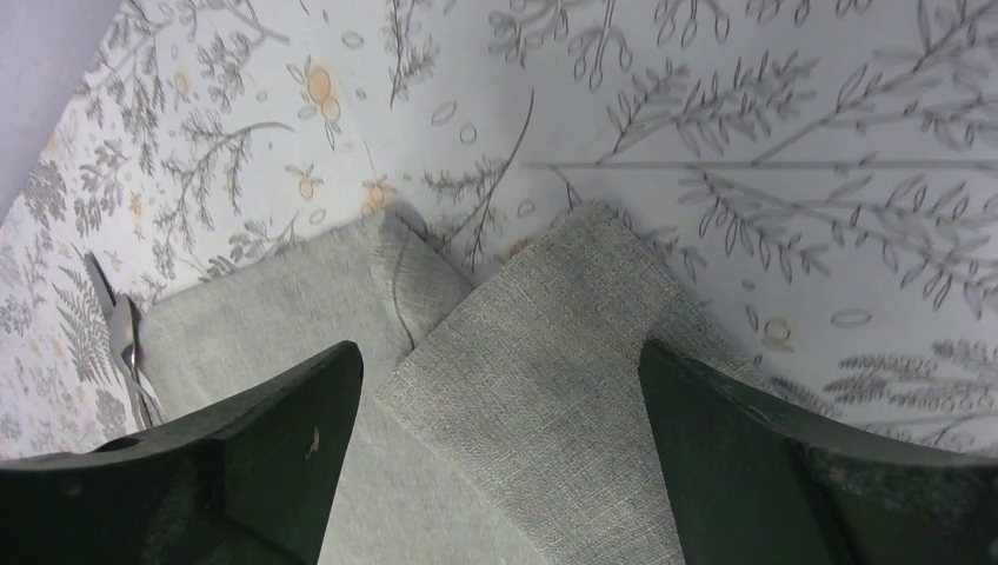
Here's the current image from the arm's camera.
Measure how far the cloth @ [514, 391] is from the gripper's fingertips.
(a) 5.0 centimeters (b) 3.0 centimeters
b
